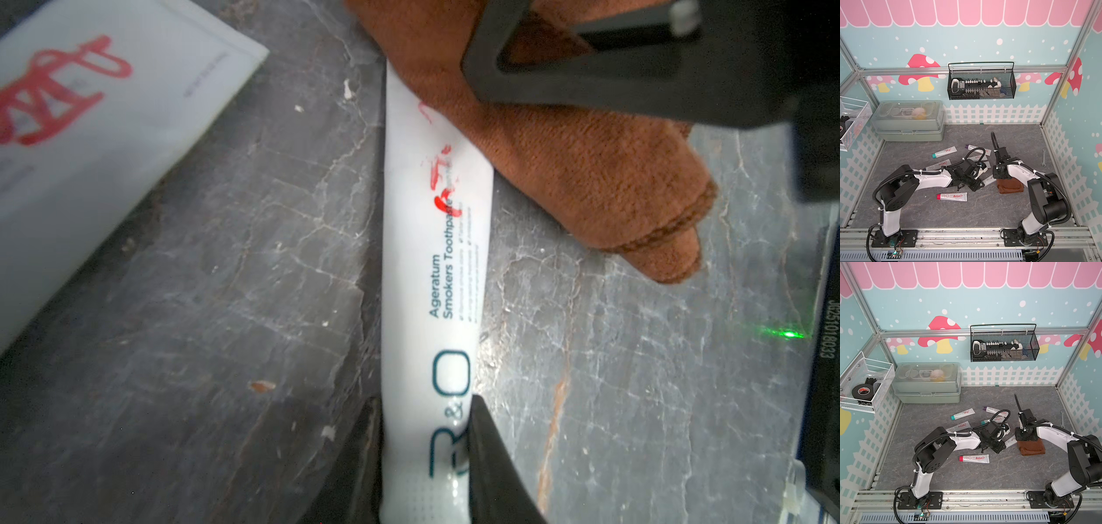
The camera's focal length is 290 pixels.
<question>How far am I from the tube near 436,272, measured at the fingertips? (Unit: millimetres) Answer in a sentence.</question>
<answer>The gap between the jaw tips and the tube near 436,272 is about 45mm.</answer>
